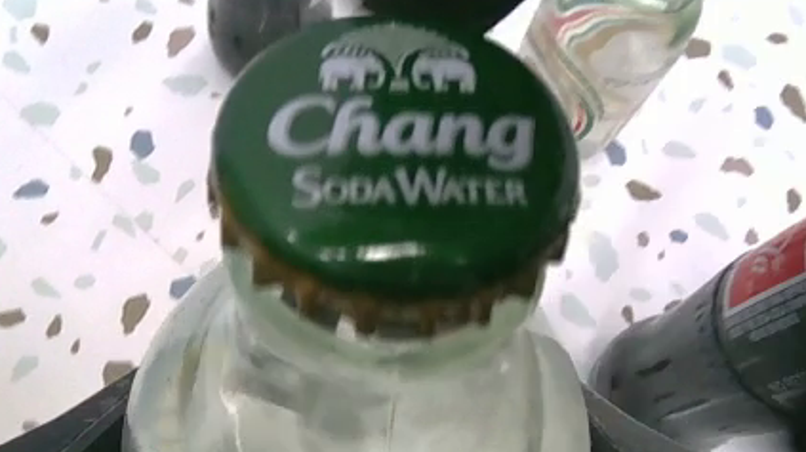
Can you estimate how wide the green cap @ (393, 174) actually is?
29 mm
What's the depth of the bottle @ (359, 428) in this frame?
81 mm
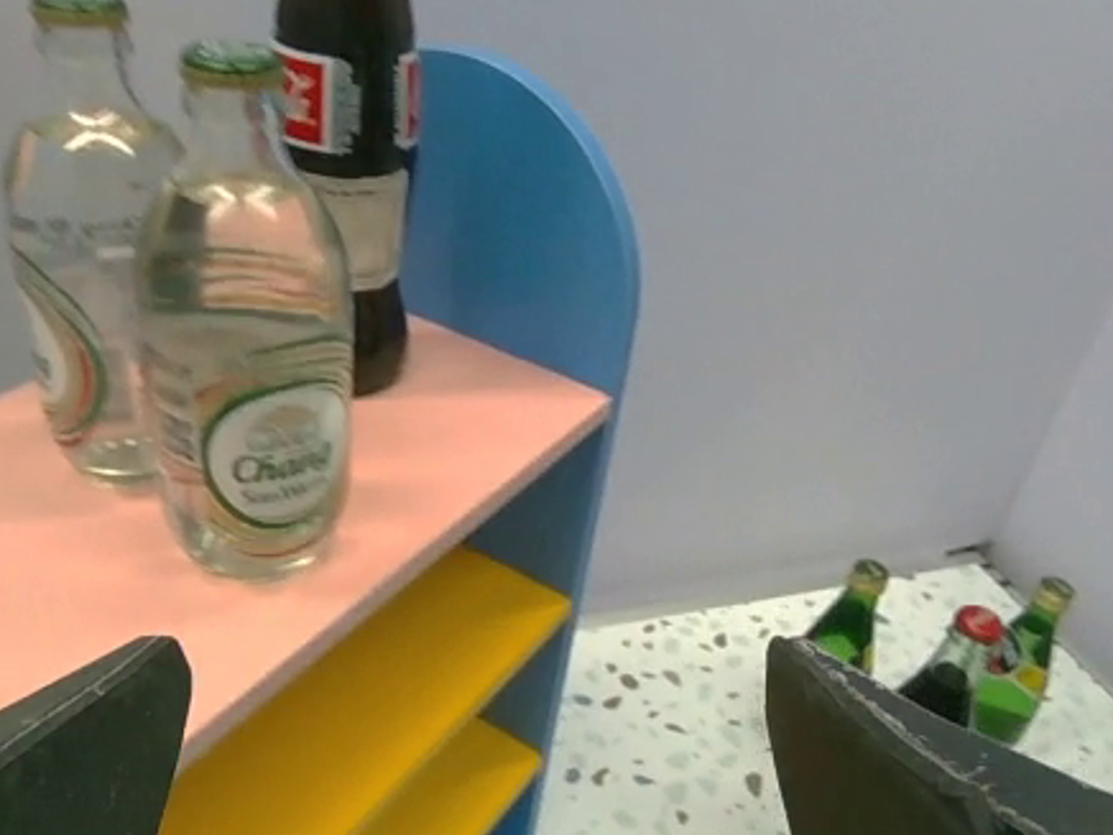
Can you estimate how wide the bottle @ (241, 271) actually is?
60 mm
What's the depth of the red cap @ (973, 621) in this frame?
564 mm
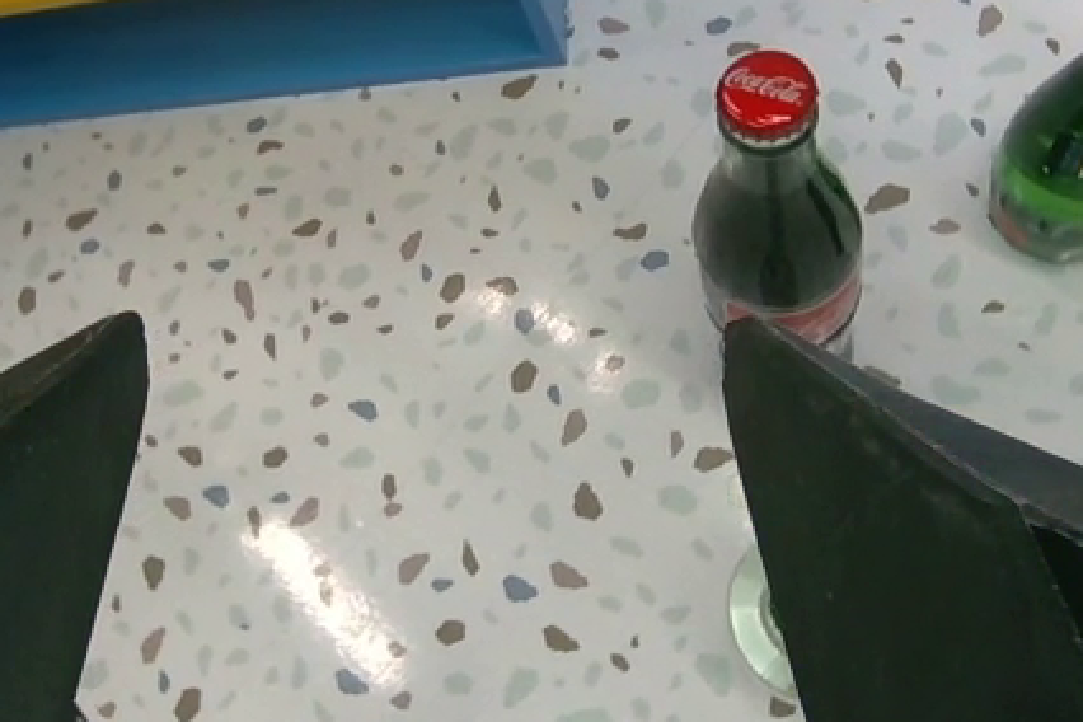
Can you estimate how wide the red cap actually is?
26 mm
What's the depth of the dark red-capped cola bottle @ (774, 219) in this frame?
328 mm
